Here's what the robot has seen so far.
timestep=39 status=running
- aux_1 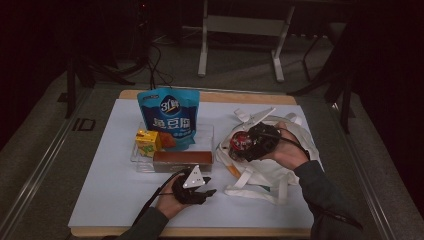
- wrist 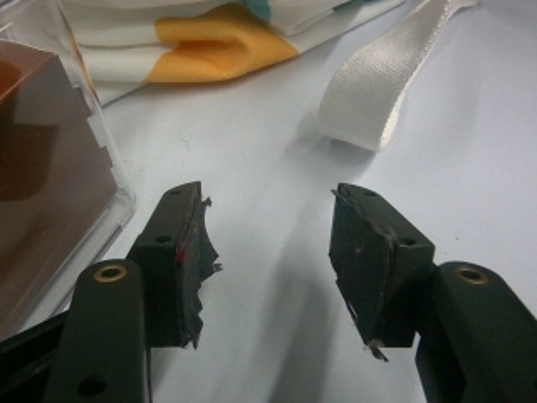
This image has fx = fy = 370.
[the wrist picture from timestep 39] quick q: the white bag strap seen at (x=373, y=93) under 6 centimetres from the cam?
No

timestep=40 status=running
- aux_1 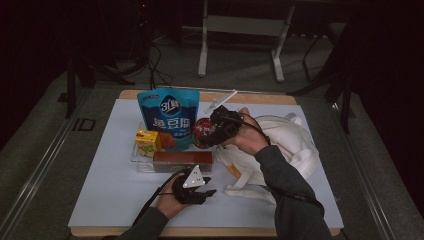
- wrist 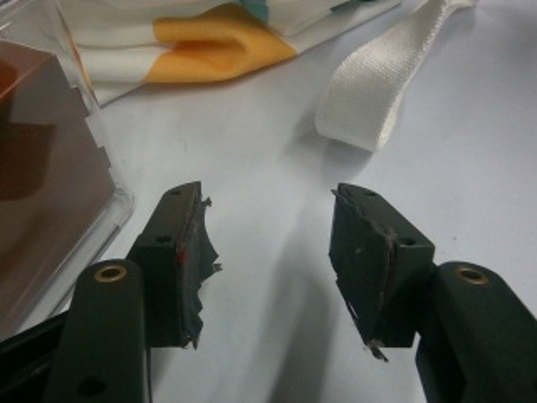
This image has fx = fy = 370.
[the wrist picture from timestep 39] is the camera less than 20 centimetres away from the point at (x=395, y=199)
Yes

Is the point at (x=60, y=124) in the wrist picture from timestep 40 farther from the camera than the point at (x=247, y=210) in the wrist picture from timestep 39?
No

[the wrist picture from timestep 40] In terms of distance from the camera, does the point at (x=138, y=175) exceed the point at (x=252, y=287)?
Yes

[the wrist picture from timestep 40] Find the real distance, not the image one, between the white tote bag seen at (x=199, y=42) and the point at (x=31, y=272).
About 11.4 centimetres

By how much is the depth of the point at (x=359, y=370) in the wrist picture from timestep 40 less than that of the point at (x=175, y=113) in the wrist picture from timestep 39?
5.3 centimetres

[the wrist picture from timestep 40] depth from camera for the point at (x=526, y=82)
About 18.5 centimetres

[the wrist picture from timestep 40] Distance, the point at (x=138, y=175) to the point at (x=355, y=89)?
About 8.4 centimetres

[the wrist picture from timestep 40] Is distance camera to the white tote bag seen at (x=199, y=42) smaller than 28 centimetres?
Yes

